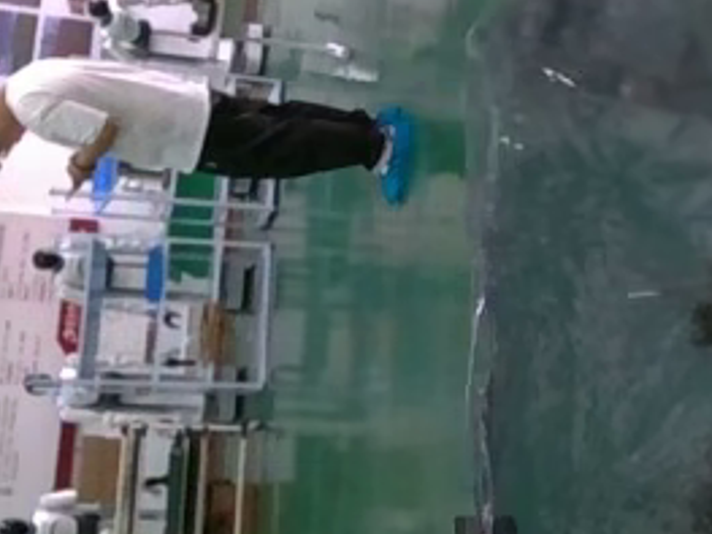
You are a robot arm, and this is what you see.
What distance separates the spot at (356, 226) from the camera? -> The spot at (356, 226) sits about 180.1 inches away.
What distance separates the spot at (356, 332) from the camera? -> The spot at (356, 332) sits about 173.6 inches away.
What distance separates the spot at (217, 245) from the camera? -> The spot at (217, 245) sits about 235.4 inches away.
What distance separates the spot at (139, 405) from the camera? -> The spot at (139, 405) sits about 234.6 inches away.
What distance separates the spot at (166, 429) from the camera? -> The spot at (166, 429) sits about 234.1 inches away.
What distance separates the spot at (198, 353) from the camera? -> The spot at (198, 353) sits about 234.9 inches away.
